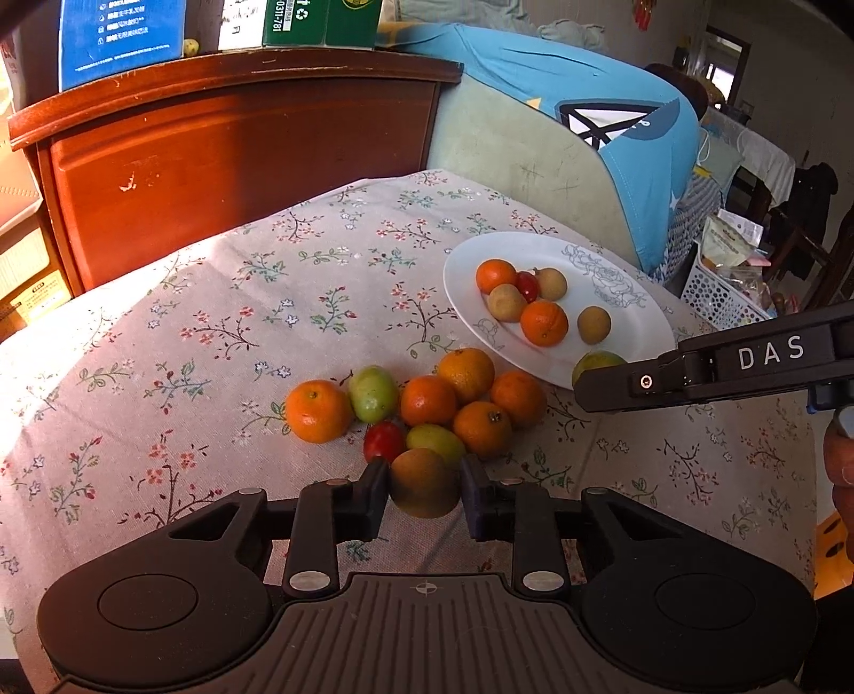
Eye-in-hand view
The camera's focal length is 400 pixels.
If the white plate at pixel <641, 333> were dragged vertically to the bottom of the photo, would the bottom-left quarter contain it? no
Which side of the image has the white plate at pixel <641, 333> in it, left or right? right
